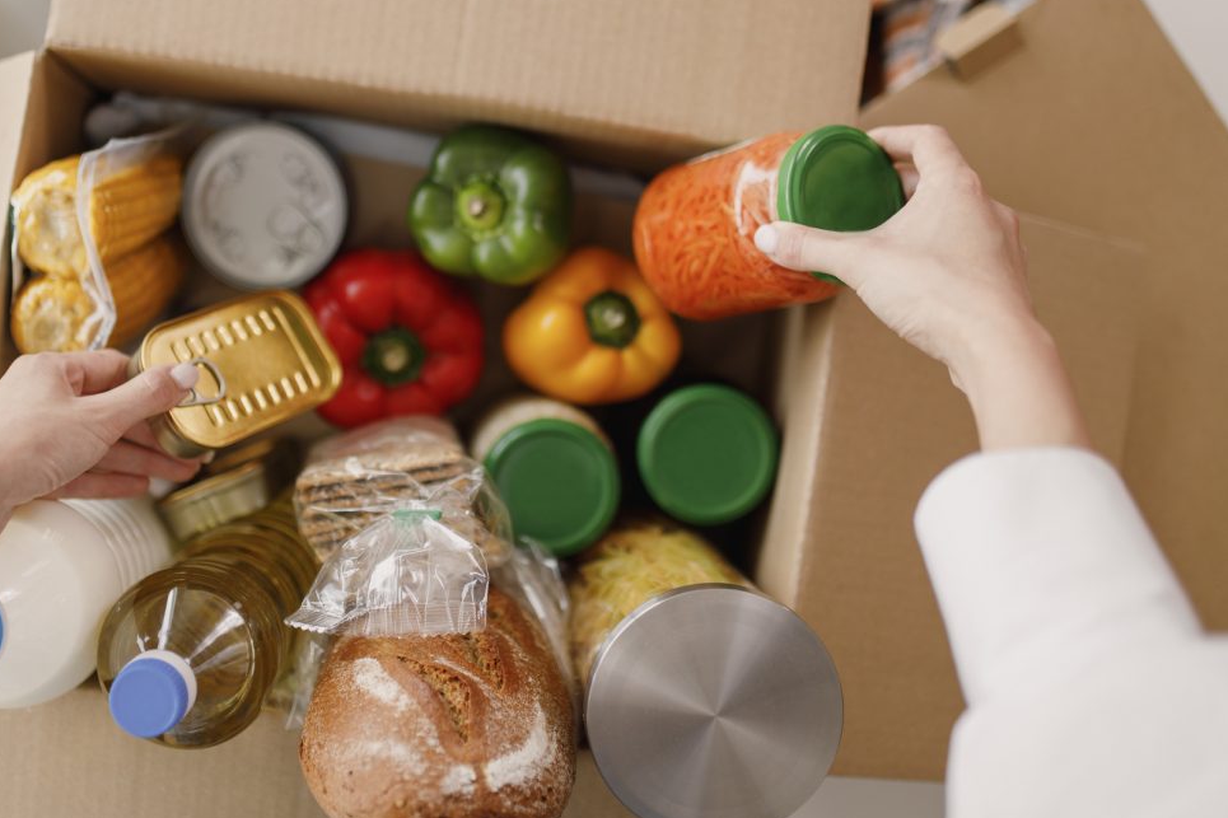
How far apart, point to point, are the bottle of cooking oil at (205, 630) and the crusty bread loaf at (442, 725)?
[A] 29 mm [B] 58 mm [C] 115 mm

C

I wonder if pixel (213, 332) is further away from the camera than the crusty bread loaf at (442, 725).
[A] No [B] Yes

B

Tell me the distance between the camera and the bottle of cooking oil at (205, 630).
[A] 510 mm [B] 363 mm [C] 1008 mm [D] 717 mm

A

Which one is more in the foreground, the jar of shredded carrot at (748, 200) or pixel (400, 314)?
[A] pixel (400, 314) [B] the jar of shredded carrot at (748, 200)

B

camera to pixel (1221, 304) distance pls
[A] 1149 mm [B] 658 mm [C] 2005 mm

B

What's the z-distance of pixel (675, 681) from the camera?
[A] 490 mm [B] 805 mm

A

